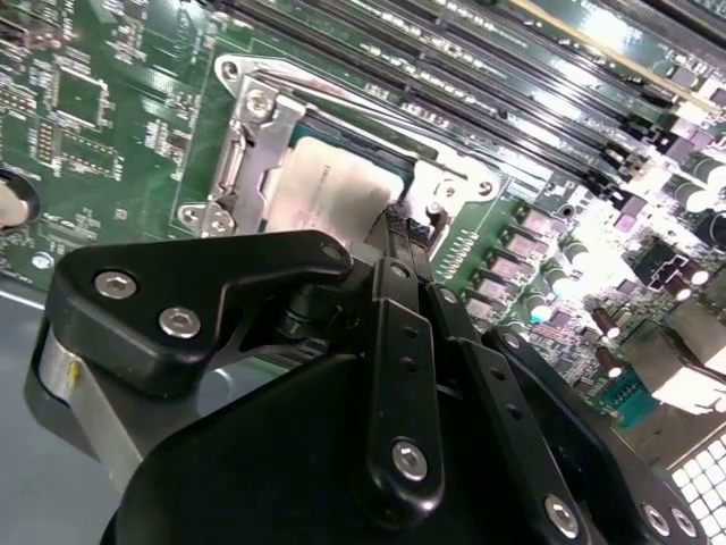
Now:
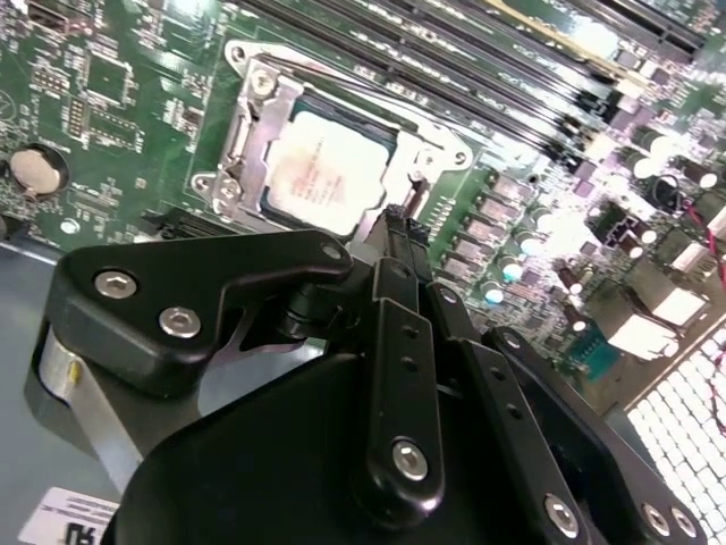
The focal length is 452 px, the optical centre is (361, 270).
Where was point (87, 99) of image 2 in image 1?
[58, 121]
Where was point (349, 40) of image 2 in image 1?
[360, 54]
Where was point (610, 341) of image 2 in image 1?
[653, 392]
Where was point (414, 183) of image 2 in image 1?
[432, 216]
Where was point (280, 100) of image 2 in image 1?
[279, 123]
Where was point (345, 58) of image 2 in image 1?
[354, 75]
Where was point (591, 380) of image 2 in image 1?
[625, 429]
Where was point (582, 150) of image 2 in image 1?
[627, 181]
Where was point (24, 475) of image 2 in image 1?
out of view
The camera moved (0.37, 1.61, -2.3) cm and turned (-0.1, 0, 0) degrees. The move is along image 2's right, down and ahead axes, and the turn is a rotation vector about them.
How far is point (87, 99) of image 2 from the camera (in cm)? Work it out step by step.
Match in image 1: (58, 121)
Lens distortion: small
Corrected for the turn = (58, 121) rotated by (0.1, 0, 0) degrees = (58, 120)
Disparity in x = 58 − 87 = -29 px
Pixels from centre = 58 − 361 = -303 px
Depth = (focal length × move right − pixels from centre × move ahead) ÷ disparity = (452 × 0.37 − (-303) × (-2.3)) ÷ (-29) = (167.24 − 696.9) ÷ (-29) = -529.66 ÷ (-29) = 18.3 cm
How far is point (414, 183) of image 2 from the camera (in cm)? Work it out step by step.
Match in image 1: (432, 216)
Lens distortion: small
Corrected for the turn = (432, 216) rotated by (0.1, 0, 0) degrees = (432, 215)
Disparity in y = 215 − 183 = 32 px
Pixels from centre = 215 − 270 = -55 px
Depth = (focal length × move down − pixels from centre × move ahead) ÷ disparity = (452 × 1.61 − (-55) × (-2.3)) ÷ 32 = (727.72 − 126.5) ÷ 32 = 601.22 ÷ 32 = 18.8 cm
